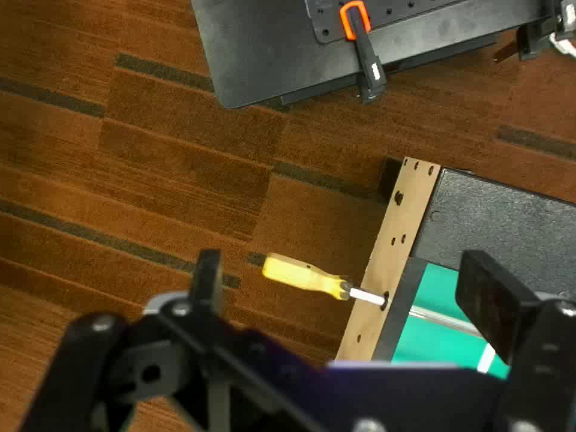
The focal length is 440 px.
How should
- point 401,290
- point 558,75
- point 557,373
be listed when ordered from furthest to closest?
point 558,75 > point 401,290 > point 557,373

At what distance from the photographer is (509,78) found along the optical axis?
1288mm

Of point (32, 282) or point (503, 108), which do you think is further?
point (32, 282)

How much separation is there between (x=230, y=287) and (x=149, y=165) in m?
0.499

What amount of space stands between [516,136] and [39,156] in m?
1.536

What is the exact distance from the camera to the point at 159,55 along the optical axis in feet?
4.561

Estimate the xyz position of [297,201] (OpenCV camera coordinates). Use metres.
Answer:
(0.028, -0.047, 1.423)

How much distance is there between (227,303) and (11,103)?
1022mm

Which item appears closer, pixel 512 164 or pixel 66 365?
pixel 66 365

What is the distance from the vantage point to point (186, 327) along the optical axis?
0.106 meters

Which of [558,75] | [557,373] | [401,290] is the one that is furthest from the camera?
[558,75]

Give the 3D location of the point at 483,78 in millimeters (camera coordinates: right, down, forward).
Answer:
(551, -390, 1298)

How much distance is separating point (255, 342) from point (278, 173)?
133.1cm

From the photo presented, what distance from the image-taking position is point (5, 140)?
1.494 meters

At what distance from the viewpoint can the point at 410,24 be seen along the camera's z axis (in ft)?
2.005

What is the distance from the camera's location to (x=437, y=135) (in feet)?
4.400

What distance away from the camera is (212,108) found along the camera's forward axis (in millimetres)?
1406

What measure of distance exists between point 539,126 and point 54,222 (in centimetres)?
158.4

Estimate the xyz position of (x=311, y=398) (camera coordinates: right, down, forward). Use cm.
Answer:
(0.4, 3.2, 7.7)

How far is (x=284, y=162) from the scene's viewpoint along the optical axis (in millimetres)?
1407

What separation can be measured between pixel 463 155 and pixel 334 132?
381mm

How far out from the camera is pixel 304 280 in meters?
0.603

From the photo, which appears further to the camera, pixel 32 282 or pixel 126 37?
pixel 32 282
